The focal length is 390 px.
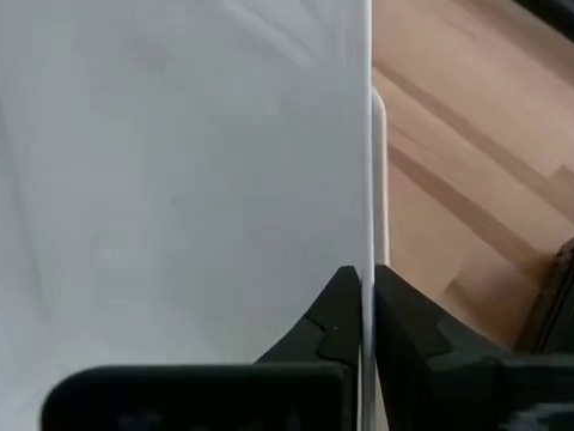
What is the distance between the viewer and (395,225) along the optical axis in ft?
0.818

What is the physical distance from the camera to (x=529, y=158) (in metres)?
0.238

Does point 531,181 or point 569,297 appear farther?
point 531,181

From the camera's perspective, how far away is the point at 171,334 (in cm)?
23.7

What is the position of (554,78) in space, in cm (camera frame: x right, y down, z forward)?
(17.9, -9.2, 24.1)

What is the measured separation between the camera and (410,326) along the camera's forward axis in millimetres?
68

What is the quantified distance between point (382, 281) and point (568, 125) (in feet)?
0.757

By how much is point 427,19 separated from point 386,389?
0.267 meters

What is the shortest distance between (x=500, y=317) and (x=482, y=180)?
0.089m

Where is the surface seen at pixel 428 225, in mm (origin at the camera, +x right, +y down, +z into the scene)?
(93, 7, 245)

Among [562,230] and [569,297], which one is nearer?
[569,297]

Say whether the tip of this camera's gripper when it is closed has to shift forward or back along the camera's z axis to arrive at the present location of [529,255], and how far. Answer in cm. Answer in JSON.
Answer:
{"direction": "forward", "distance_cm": 12.2}

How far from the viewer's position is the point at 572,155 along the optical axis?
0.233 m

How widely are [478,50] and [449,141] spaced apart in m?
0.069

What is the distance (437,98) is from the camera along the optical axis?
0.255m

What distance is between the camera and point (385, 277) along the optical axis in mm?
93

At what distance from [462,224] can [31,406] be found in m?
0.290

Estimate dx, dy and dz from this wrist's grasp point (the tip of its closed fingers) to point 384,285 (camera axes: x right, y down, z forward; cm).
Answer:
(0.1, -0.3, -2.0)

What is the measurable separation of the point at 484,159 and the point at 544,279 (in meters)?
0.085

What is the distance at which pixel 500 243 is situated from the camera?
235 mm

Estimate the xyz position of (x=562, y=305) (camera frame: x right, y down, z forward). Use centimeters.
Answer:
(13.6, 4.5, 17.7)

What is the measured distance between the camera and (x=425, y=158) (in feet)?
0.824

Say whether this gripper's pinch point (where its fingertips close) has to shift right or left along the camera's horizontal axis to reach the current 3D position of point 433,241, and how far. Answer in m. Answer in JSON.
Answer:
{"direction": "right", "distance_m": 0.074}

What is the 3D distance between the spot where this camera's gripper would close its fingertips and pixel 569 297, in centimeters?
13.6

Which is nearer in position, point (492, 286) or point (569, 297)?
point (569, 297)
